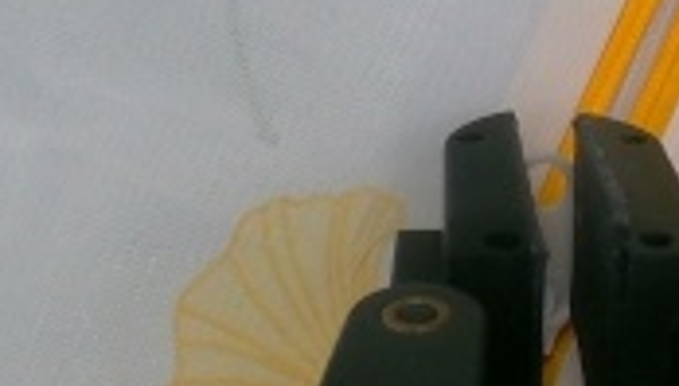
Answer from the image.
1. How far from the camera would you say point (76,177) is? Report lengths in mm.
Around 124 mm.
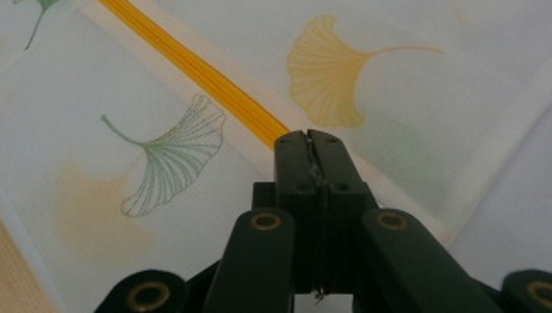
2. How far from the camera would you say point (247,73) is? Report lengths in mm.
Around 160 mm.
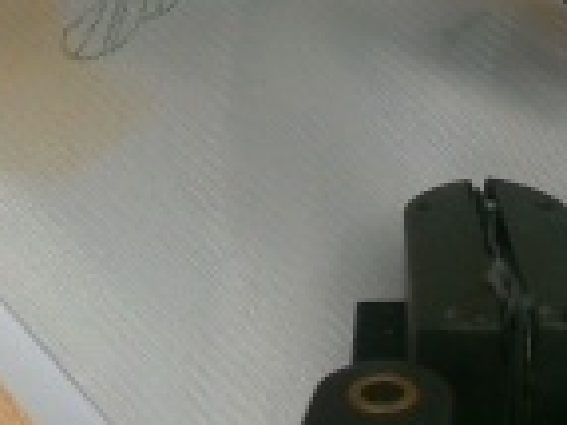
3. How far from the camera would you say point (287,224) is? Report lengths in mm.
Around 124 mm.
